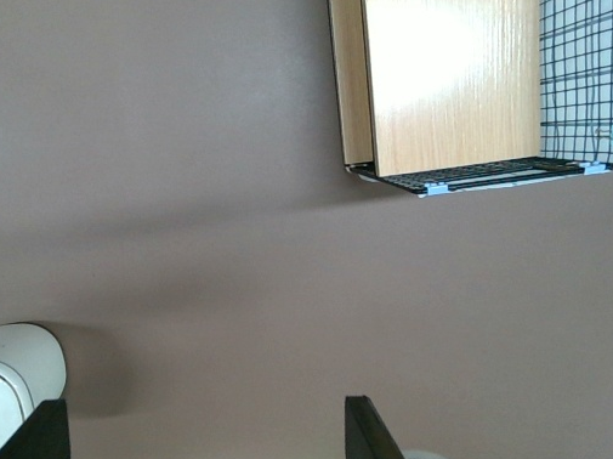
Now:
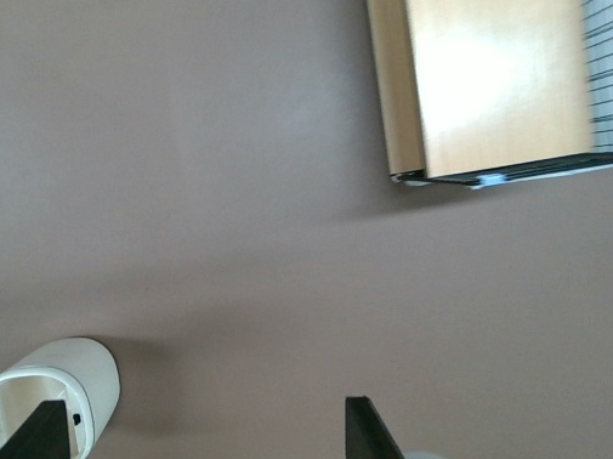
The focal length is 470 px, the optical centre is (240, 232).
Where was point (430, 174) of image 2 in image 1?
[381, 172]
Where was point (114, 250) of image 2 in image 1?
[58, 235]
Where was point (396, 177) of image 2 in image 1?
[350, 168]
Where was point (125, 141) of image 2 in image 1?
[69, 120]
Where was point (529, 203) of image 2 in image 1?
[478, 197]
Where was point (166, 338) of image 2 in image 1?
[114, 324]
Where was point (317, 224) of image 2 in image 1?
[268, 212]
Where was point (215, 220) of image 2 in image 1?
[164, 206]
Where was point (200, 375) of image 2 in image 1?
[148, 361]
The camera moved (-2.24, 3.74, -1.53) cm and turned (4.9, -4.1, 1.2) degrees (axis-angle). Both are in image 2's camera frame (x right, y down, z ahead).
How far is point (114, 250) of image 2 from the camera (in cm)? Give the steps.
In image 1: (58, 235)
Lens distortion: small
Without the rotation = (58, 235) rotated by (-4.9, 4.1, -1.2) degrees = (96, 278)
Disparity in y = 278 − 250 = 28 px
Pixels from centre = 278 − 232 = 46 px
Depth = (focal length × move down − pixels from centre × move ahead) / disparity = (470 × 3.74 − 46 × (-1.53)) / 28 = (1757.8 − (-70.38)) / 28 = 1828.18 / 28 = 65.3 cm
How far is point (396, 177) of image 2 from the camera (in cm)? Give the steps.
In image 1: (350, 168)
Lens distortion: small
Without the rotation = (350, 168) rotated by (-4.9, 4.1, -1.2) degrees = (384, 205)
Disparity in y = 205 − 177 = 28 px
Pixels from centre = 205 − 232 = -27 px
Depth = (focal length × move down − pixels from centre × move ahead) / disparity = (470 × 3.74 − (-27) × (-1.53)) / 28 = (1757.8 − 41.31) / 28 = 1716.49 / 28 = 61.3 cm
